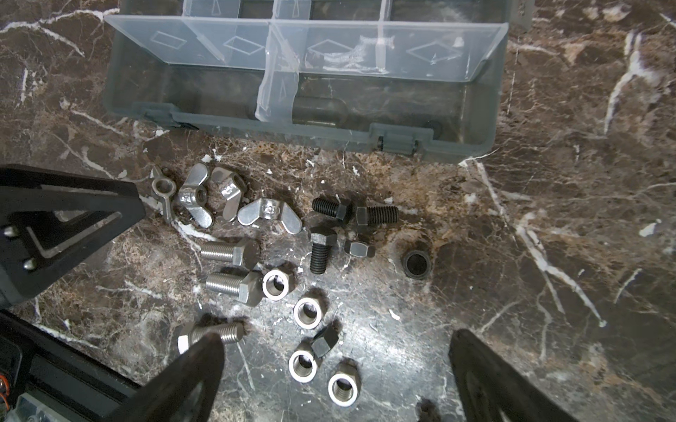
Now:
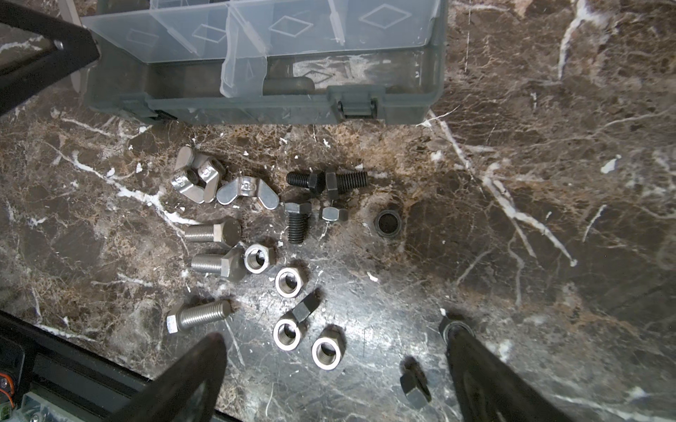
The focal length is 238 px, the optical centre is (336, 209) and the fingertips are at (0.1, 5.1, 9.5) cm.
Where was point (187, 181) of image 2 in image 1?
[206, 195]
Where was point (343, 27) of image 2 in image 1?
[387, 57]
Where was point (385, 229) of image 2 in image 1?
[413, 270]
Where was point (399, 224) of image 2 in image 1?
[427, 266]
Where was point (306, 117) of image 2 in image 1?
[339, 144]
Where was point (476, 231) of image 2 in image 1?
[505, 281]
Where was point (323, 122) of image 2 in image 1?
[354, 149]
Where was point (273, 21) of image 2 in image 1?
[312, 41]
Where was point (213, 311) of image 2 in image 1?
[227, 333]
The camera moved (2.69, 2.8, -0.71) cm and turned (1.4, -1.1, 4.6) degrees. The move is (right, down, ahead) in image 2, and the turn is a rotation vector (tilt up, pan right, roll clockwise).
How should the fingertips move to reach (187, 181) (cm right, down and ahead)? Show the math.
In image 1: (206, 195)
Lens distortion: small
Corrected for the turn = (206, 195) rotated by (-1.4, 1.1, -4.6) degrees = (211, 211)
Parallax in y = 211 − 181 = 30 px
Pixels from centre = 211 − 209 = 2 px
Depth = (focal length × move down − pixels from centre × move ahead) / parallax = (238 × 2.8 − 2 × (-0.71)) / 30 = (666.4 − (-1.42)) / 30 = 667.82 / 30 = 22.3 cm
Right of the camera ≈ -14.1 cm
Down from the camera ≈ -2.5 cm
Offset = (right, down, depth) − fingertips = (-14.1, -2.5, 22.3) − (0.1, 5.1, 9.5) = (-14.2, -7.6, 12.8) cm
Would the fingertips close on that exact spot? no
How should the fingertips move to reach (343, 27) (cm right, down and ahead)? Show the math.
In image 1: (387, 57)
Lens distortion: small
Corrected for the turn = (387, 57) rotated by (-1.4, 1.1, -4.6) degrees = (379, 61)
Parallax in x = 379 − 343 = 36 px
Pixels from centre = 379 − 336 = 43 px
Depth = (focal length × move right − pixels from centre × move ahead) / parallax = (238 × 2.69 − 43 × (-0.71)) / 36 = (640.22 − (-30.53)) / 36 = 670.75 / 36 = 18.6 cm
Right of the camera ≈ 0.5 cm
Down from the camera ≈ -13.3 cm
Offset = (right, down, depth) − fingertips = (0.5, -13.3, 18.6) − (0.1, 5.1, 9.5) = (0.4, -18.4, 9.1) cm
Would the fingertips close on that exact spot? no
